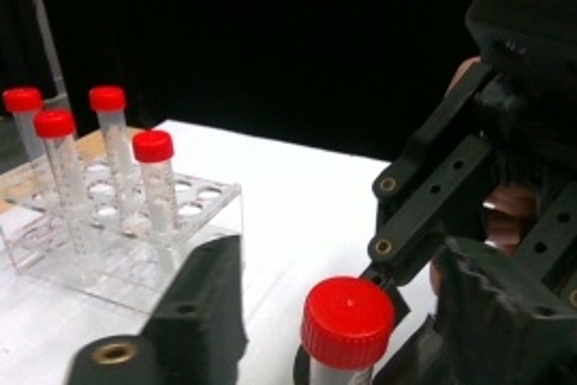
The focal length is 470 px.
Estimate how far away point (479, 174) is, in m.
0.15
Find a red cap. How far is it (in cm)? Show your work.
Location: (347, 315)
Endpoints: (341, 369), (354, 278)
Size in pixels = √((354 − 341)² + (369 − 278)²) = 92 px
Actual size ≈ 2.2 cm
Distance = focal length × actual size ÷ size in pixels = 470 × 2.2 ÷ 92 = 11.2 cm
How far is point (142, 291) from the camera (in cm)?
33.1
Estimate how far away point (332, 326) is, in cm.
10.3
